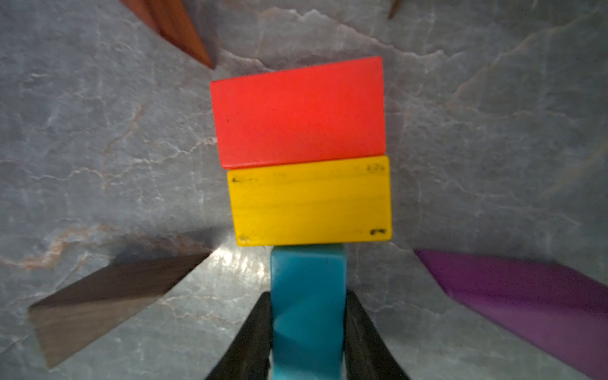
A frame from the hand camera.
The yellow brick is located 4.9 centimetres from the end effector's fingertips.
